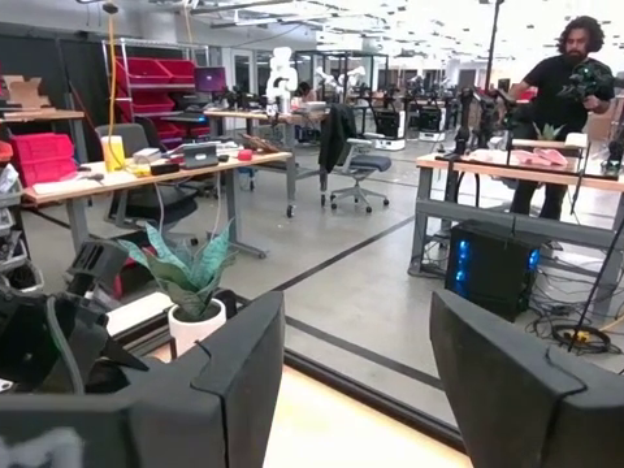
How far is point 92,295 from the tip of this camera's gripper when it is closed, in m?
0.29

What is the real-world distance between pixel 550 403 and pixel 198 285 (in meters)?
0.67

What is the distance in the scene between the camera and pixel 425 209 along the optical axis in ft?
9.44

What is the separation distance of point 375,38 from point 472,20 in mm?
1167

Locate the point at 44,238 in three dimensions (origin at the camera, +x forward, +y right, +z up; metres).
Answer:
(3.353, -2.155, -0.038)

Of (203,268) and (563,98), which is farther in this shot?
(563,98)

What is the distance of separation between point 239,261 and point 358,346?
1297 mm

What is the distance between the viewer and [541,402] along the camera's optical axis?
61 mm

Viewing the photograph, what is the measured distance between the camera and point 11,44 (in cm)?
400.2

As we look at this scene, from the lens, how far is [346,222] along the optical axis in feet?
13.02

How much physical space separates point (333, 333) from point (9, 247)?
64.19 inches

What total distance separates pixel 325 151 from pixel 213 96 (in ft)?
5.33

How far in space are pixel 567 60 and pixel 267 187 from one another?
3340 millimetres

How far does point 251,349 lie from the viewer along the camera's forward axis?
7.2cm

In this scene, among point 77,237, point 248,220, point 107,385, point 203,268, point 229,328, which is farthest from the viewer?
point 248,220

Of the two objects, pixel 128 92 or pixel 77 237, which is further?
pixel 128 92

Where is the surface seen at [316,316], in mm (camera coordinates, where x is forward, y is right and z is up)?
(2455, 27, -486)

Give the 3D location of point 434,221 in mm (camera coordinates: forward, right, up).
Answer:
(3032, 894, 89)

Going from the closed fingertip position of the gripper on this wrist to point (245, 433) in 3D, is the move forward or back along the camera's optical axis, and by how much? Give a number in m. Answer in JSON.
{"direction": "back", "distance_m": 0.040}

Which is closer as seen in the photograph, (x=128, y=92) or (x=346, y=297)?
(x=346, y=297)

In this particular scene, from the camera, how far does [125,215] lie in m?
2.92

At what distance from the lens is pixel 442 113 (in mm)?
5302

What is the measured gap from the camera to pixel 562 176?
2.38m

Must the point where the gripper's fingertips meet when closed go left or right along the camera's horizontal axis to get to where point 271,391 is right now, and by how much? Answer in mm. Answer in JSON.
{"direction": "left", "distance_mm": 20}

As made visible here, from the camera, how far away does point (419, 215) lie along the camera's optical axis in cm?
292.9

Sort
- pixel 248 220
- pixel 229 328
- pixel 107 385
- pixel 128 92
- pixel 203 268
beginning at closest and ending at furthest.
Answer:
pixel 229 328
pixel 107 385
pixel 203 268
pixel 248 220
pixel 128 92

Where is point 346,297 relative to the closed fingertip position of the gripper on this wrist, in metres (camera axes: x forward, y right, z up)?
(2.563, 0.209, -0.385)
